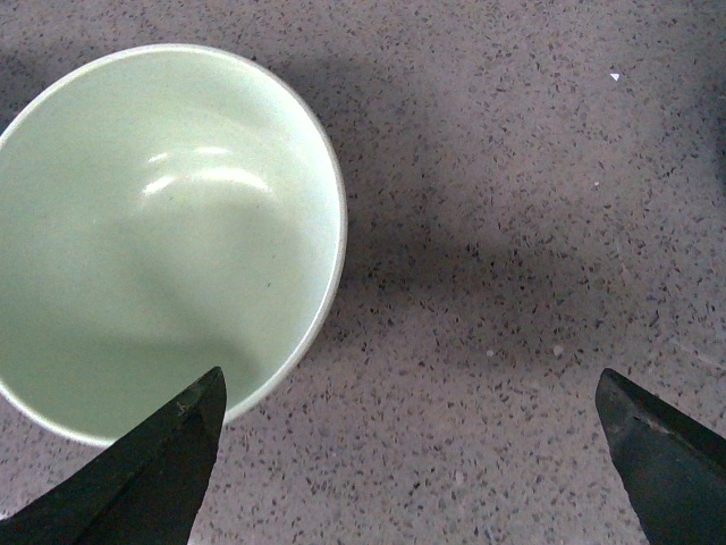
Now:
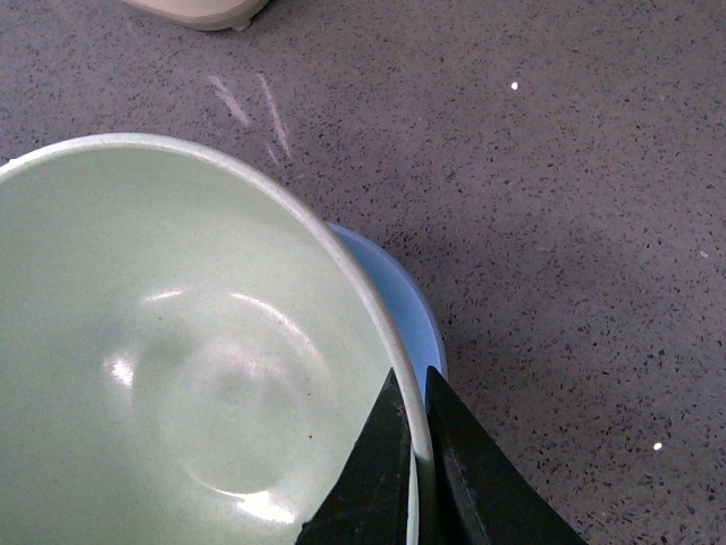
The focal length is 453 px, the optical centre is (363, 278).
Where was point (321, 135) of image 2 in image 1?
out of view
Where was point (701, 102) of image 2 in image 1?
out of view
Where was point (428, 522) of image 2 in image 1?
on the gripper
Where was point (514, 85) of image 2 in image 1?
out of view
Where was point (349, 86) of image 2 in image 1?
out of view
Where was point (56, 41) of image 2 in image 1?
out of view
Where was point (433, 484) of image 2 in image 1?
on the gripper
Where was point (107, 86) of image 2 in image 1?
out of view
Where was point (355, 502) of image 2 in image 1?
on the gripper
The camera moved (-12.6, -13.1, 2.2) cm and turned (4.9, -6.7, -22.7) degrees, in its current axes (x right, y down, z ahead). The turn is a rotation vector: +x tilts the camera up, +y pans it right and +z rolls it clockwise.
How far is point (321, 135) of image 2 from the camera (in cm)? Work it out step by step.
Same point in image 1: out of view, so can't triangulate
Estimated depth ≈ 26.7 cm
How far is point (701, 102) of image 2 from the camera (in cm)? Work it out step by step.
Same point in image 1: out of view, so can't triangulate
Estimated depth ≈ 24.1 cm
